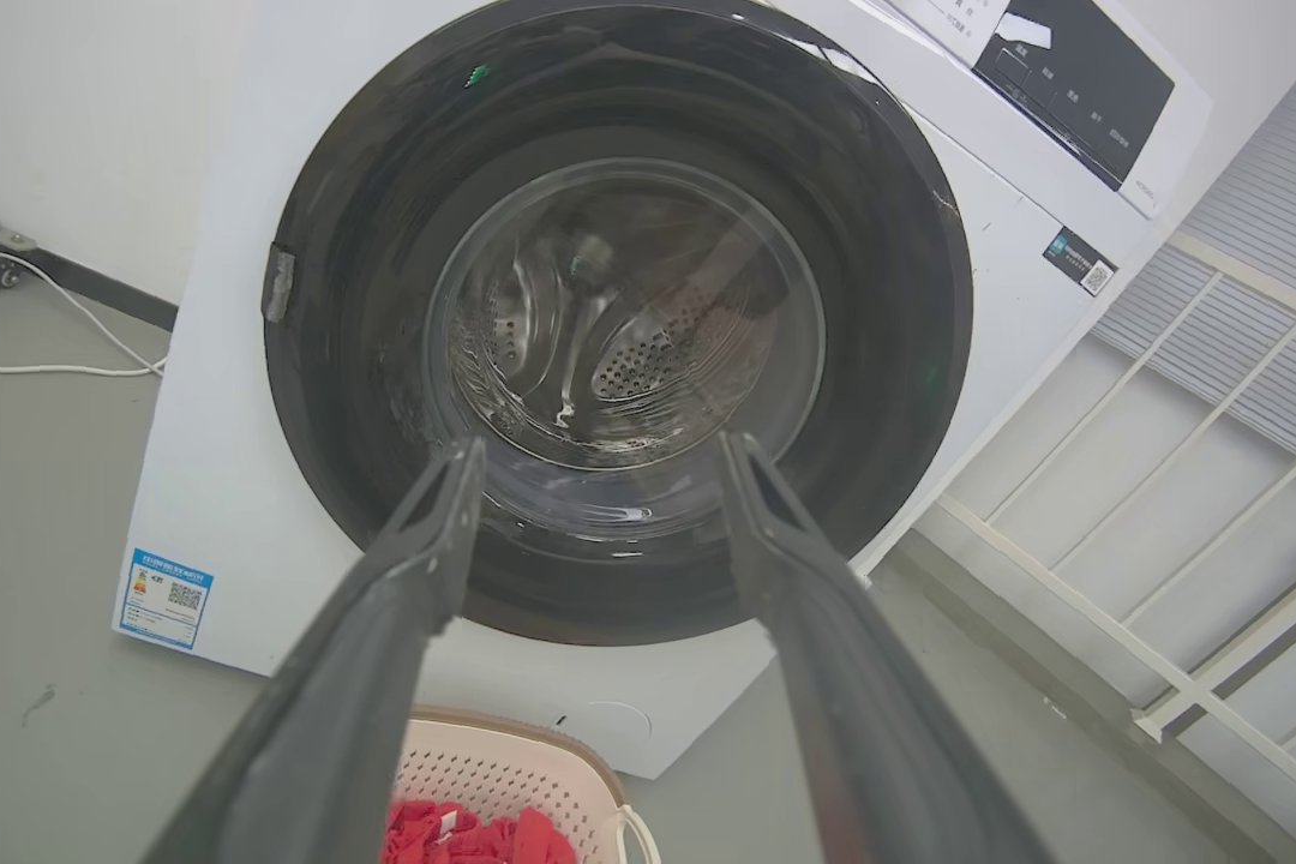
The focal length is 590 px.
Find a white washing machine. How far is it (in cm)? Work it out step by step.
Position in the image: (601, 229)
Endpoints: (203, 210), (998, 424)
Span in the image = √((998 − 203)² + (424 − 210)²) = 823 px
Real span ≈ 61.8 cm
Depth = focal length × real span / span in the image = 590 × 61.8 / 823 = 44.3 cm
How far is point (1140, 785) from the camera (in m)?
1.350
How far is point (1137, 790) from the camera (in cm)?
132.7
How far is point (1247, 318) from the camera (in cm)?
130.0
